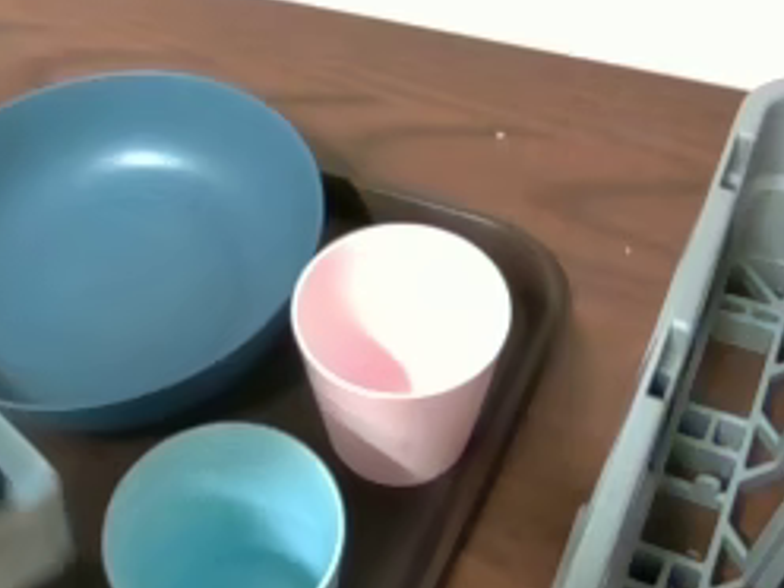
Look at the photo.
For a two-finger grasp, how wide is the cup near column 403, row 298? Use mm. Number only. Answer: 73
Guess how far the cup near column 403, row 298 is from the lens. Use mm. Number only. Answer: 386
